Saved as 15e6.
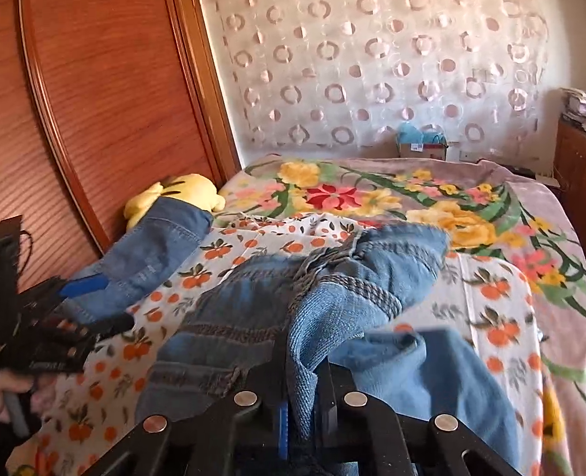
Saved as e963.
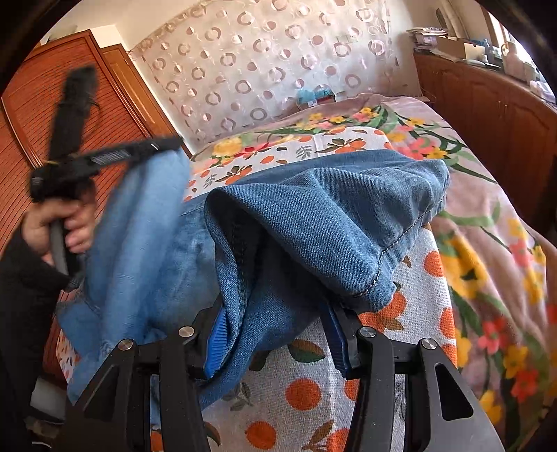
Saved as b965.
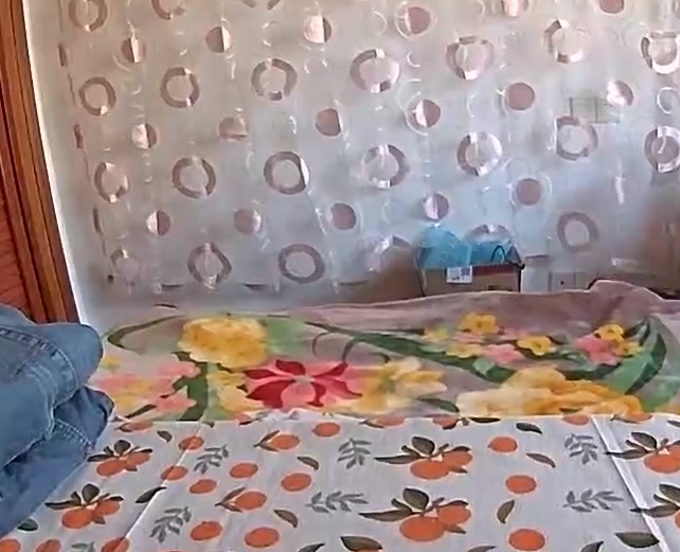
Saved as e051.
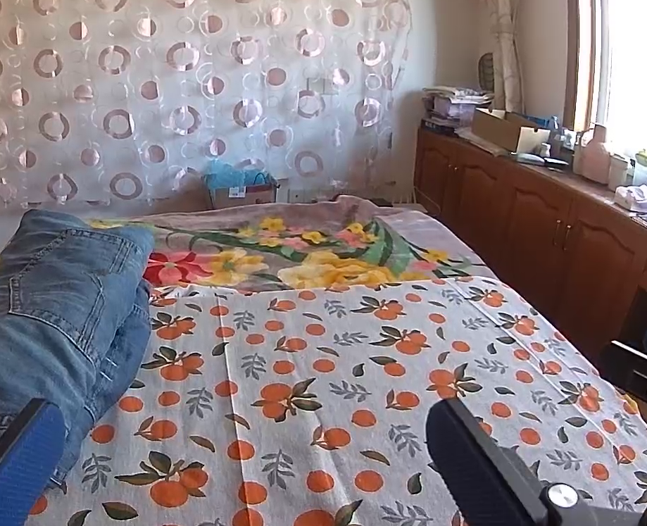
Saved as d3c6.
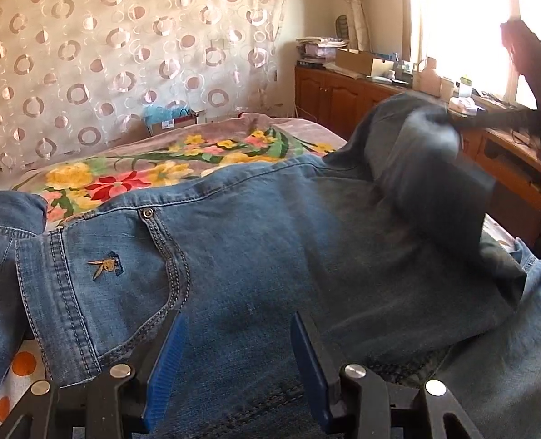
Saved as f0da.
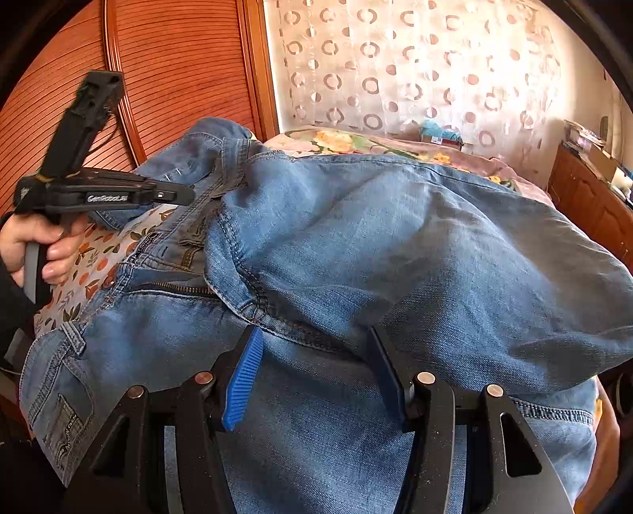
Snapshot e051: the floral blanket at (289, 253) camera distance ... 123.1 cm
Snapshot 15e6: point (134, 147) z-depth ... 95.0 cm
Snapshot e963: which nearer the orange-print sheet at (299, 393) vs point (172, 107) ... the orange-print sheet at (299, 393)
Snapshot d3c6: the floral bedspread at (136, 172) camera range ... 88.7 cm
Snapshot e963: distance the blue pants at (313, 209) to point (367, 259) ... 3.4 cm
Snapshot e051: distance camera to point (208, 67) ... 186.8 cm
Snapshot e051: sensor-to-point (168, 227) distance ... 132.0 cm
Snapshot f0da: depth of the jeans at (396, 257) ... 17.3 cm
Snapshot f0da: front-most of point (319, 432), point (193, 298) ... point (319, 432)
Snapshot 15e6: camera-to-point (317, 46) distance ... 170.3 cm
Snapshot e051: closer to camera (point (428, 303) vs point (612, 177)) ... point (428, 303)
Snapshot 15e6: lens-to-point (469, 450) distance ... 4.7 cm
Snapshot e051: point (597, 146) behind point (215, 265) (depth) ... 40.9 cm
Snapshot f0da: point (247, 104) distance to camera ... 102.9 cm
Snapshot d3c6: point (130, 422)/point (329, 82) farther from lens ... point (329, 82)
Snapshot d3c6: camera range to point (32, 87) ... 111.9 cm
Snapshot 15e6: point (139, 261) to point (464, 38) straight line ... 200.2 cm
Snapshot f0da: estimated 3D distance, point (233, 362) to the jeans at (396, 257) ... 13.2 cm
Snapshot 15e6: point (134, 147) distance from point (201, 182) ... 30.0 cm
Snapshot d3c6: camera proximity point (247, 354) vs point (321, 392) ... point (321, 392)
